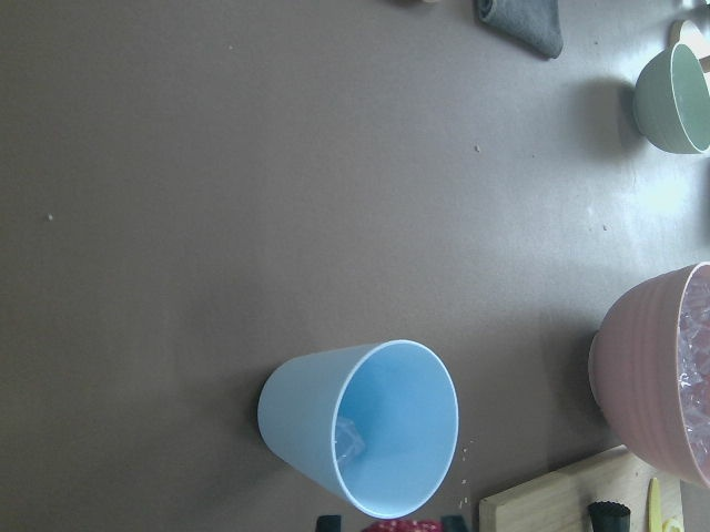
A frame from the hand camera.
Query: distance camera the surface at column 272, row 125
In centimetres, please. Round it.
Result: 30 cm
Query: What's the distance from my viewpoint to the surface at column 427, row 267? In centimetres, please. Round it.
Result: 37 cm
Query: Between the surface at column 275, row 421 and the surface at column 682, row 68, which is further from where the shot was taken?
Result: The surface at column 682, row 68
